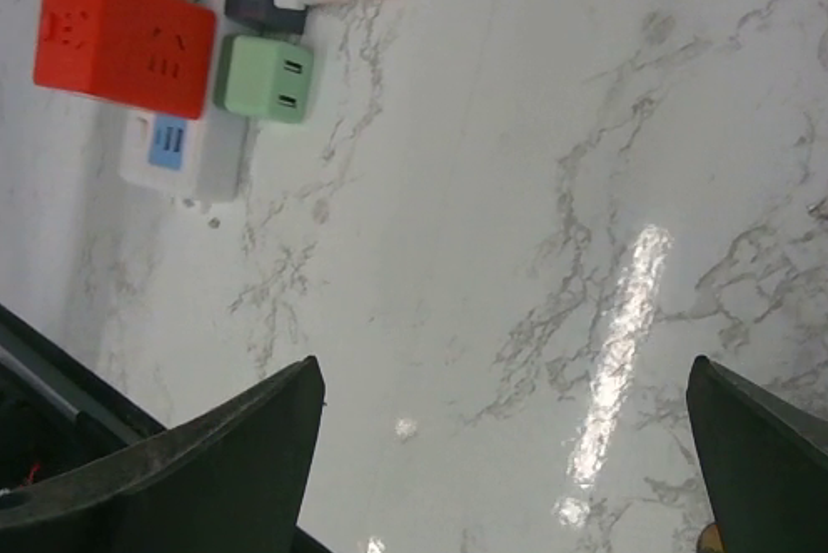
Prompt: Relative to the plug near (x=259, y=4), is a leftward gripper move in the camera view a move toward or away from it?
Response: toward

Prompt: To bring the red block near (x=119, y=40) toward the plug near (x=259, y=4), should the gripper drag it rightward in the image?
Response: yes

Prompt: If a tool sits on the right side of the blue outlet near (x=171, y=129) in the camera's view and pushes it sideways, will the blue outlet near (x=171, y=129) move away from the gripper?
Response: yes

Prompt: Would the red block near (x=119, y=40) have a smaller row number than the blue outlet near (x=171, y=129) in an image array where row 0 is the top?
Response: yes

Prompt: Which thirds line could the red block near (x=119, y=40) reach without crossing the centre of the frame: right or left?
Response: left

